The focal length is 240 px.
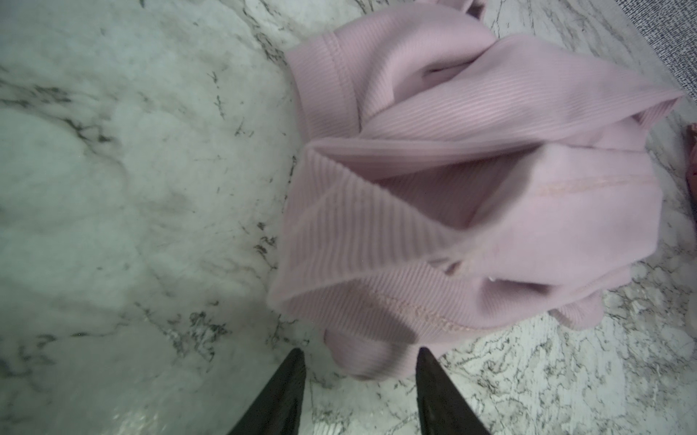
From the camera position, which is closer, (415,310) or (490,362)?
(415,310)

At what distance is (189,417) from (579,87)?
0.688 feet

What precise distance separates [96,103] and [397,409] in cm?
18.2

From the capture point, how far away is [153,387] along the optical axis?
0.289ft

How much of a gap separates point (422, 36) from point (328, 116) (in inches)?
1.94

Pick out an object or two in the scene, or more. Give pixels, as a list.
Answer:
- cloth (471, 188)

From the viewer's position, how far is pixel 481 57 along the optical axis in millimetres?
111

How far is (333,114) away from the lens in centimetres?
10.6

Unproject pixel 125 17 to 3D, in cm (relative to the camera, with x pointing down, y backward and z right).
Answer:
(-8.3, -10.4, -10.0)

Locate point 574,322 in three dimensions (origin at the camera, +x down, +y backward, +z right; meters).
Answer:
(0.060, -0.158, 0.140)

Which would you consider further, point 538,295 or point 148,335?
point 538,295

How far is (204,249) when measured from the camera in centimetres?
10.1

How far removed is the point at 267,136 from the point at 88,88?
0.067 m

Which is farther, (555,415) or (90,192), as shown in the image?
(555,415)

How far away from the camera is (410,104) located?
0.088 metres

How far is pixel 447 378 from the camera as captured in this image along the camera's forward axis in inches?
2.81

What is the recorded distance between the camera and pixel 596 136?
0.120 meters

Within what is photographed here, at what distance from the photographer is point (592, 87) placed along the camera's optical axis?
116 millimetres
